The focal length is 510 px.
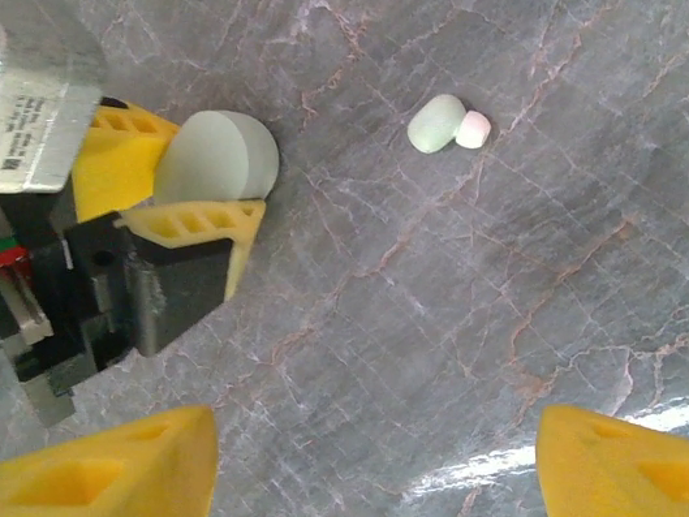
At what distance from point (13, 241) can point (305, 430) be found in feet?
0.476

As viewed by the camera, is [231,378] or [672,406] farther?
[231,378]

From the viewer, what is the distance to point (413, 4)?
0.174 m

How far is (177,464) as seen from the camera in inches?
3.13

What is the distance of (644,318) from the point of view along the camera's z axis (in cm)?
15.8

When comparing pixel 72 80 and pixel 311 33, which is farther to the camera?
pixel 311 33

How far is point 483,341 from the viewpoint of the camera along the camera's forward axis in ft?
0.612

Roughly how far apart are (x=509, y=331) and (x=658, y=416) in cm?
5.4

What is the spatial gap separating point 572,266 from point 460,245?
0.039 m

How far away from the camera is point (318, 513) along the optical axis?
9.62 inches

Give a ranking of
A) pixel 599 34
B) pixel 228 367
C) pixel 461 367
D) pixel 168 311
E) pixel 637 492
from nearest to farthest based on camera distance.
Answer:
pixel 637 492, pixel 599 34, pixel 168 311, pixel 461 367, pixel 228 367

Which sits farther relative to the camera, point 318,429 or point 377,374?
point 318,429

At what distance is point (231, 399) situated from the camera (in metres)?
0.258

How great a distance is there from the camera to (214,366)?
0.852 ft

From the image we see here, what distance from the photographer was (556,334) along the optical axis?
0.567ft

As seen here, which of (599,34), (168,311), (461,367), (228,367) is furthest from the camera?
(228,367)

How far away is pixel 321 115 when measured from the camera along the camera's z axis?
20.1 cm

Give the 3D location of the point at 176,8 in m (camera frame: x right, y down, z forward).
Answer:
(-0.075, -0.112, 0.227)

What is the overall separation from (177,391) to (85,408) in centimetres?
8.7

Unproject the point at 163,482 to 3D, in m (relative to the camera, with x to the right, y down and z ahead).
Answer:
(-0.025, 0.032, 0.074)

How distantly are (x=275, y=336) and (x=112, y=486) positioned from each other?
169mm

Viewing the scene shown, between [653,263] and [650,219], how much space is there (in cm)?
1.4

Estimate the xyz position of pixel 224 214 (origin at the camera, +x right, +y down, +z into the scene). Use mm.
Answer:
(-44, -16, 190)
